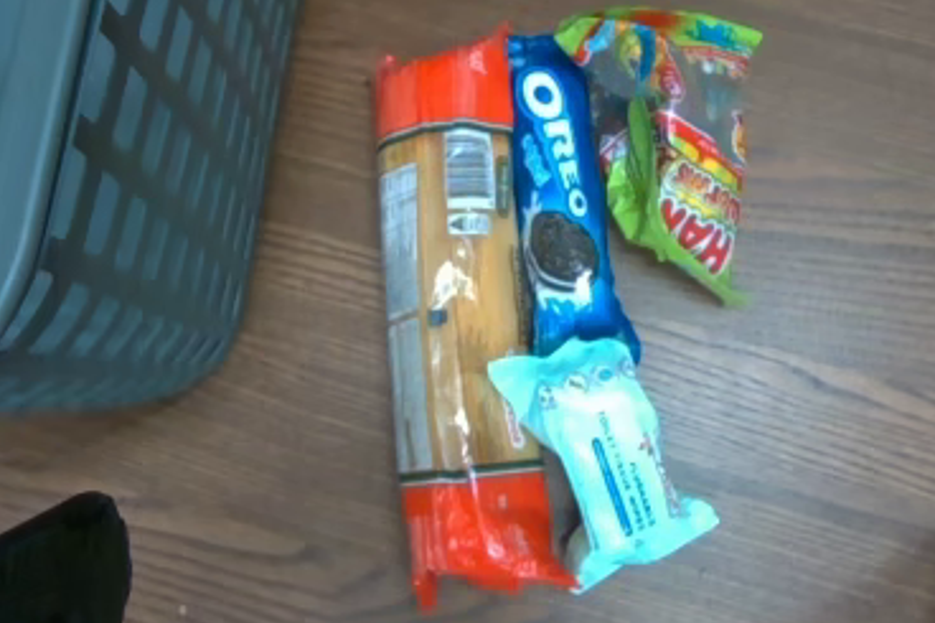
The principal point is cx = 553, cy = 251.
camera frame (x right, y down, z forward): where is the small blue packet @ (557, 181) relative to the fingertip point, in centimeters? [0.4, -7.1, 35.3]
